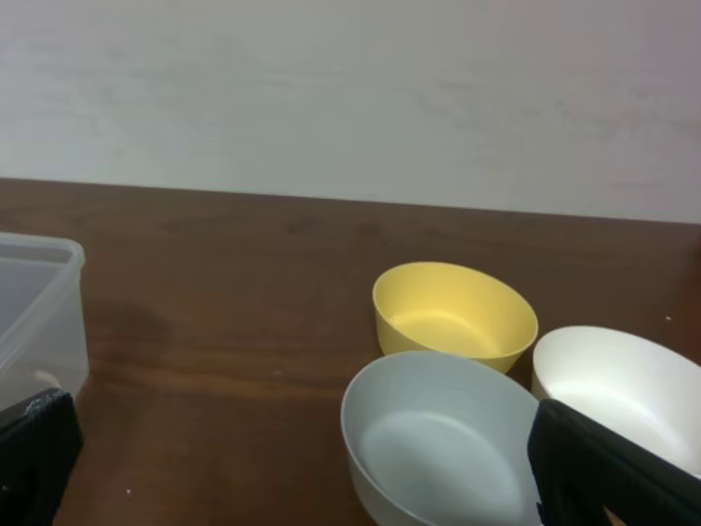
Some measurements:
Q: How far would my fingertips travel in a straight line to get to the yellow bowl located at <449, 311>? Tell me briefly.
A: Roughly 345 mm.
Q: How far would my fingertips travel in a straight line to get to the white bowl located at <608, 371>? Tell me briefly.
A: Roughly 333 mm.
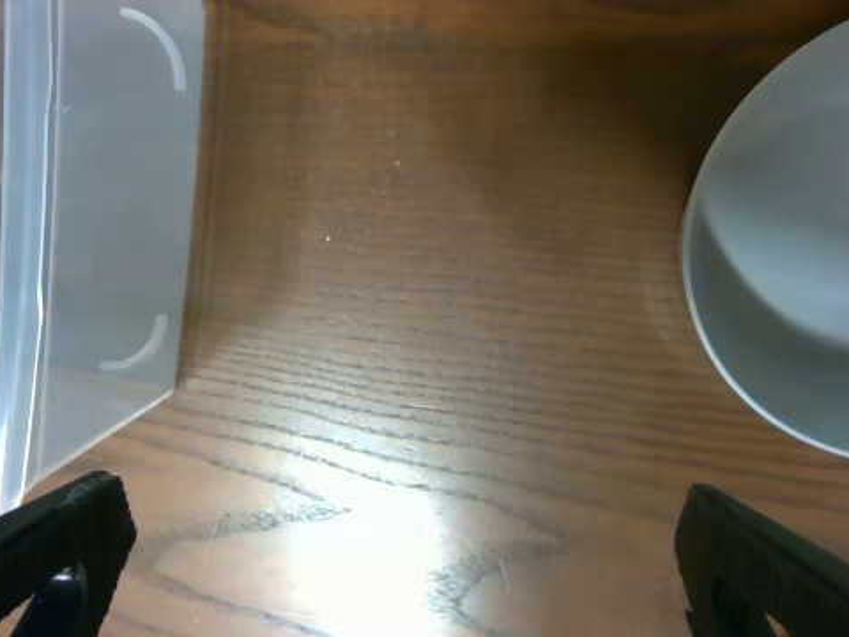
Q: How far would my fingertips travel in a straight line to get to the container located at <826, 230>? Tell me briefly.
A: Roughly 181 mm.
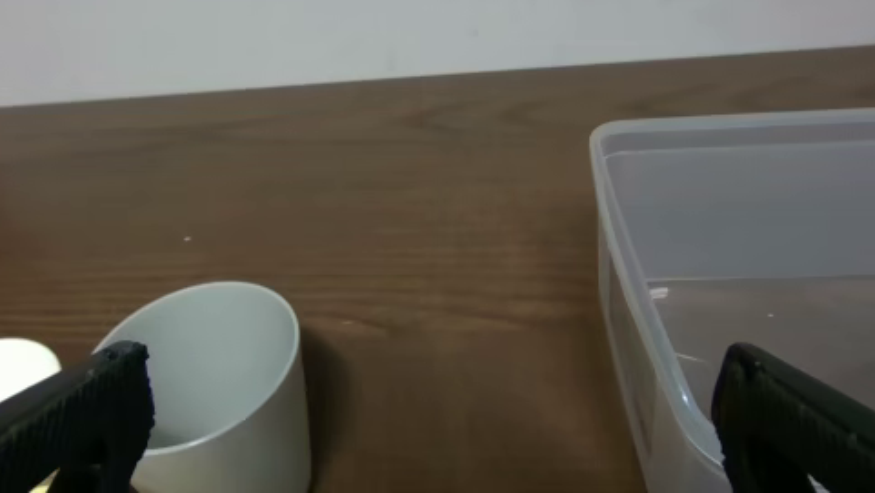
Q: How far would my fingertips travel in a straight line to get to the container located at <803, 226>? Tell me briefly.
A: Roughly 293 mm.
